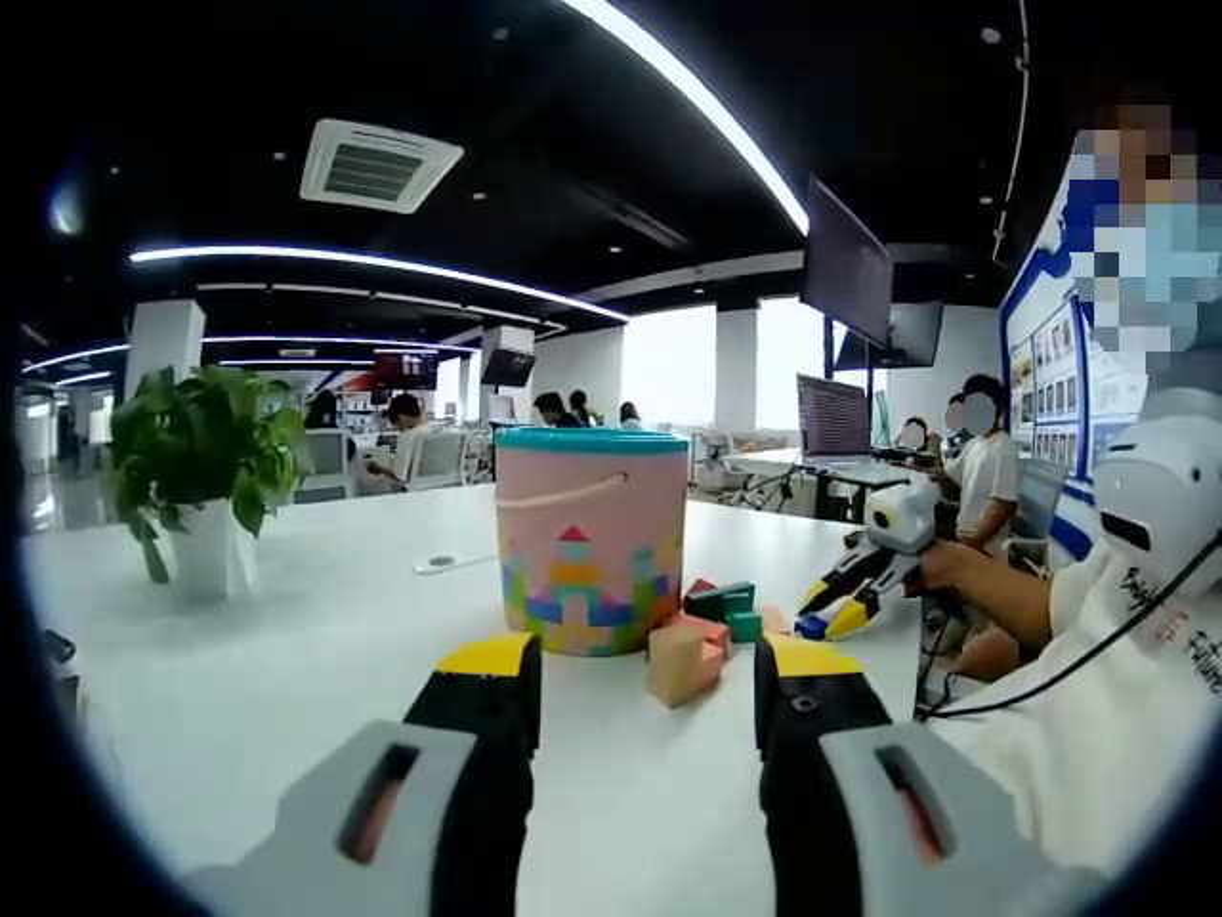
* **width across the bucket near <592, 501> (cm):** 17.1
